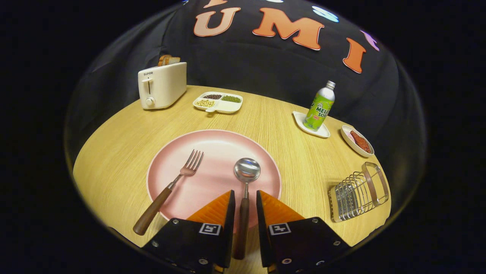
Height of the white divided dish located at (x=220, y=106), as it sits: 2.2 centimeters
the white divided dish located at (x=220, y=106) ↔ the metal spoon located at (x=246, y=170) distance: 26.6 centimeters
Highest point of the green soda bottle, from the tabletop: 18.4 centimeters
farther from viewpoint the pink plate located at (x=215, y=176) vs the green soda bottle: the green soda bottle
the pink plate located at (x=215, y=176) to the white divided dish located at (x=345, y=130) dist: 56.8 centimeters
